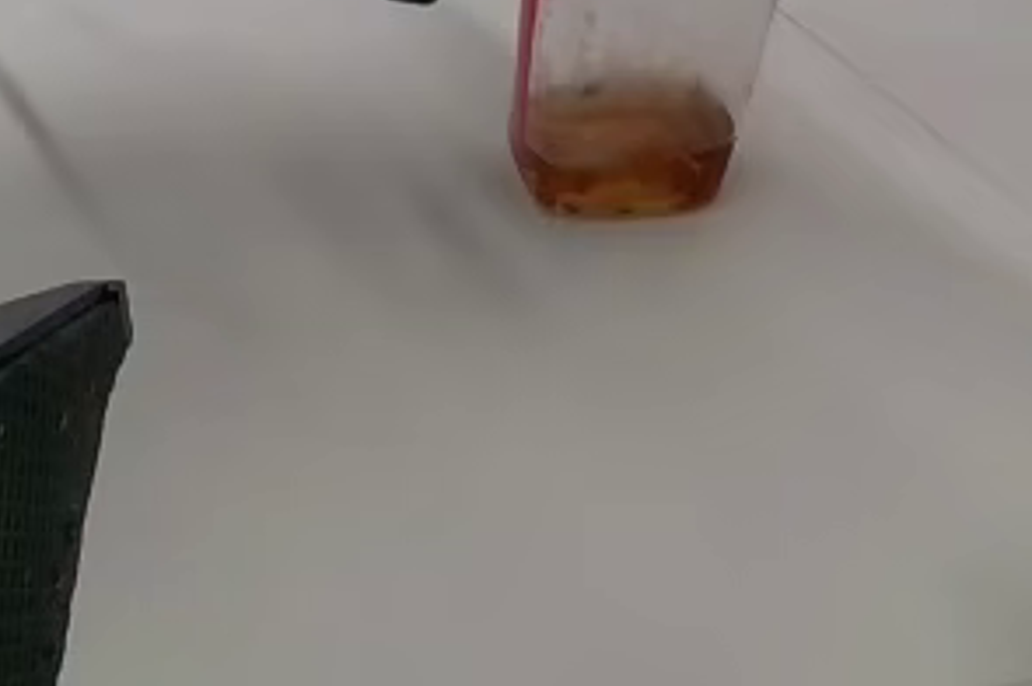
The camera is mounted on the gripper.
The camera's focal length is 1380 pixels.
the depth at the drink located at column 606, row 152? I need it in cm.
Answer: It's about 36.1 cm away.
What would a ruler say the drink located at column 606, row 152 is, lengthwise? I need it in cm.
Answer: Estimated 6.0 cm.
